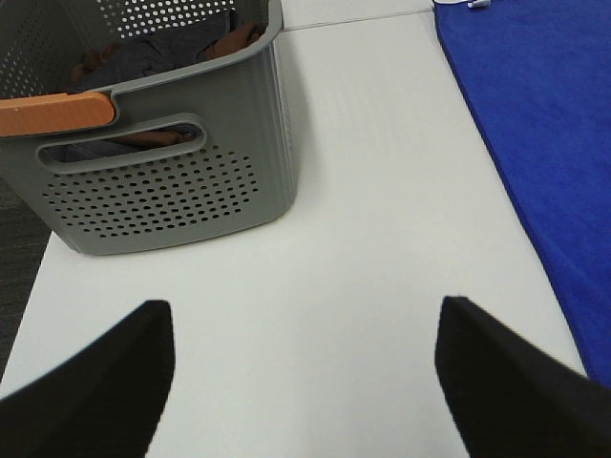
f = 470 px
Question: Is the gripper to the left of the orange handle in the image? Return a boolean.
Answer: false

Question: The orange handle — how far ahead of the fingertips along the approach axis? I need it in m. Number only.
Answer: 0.209

Question: in the cam frame, jaws up or down toward the orange handle
Answer: up

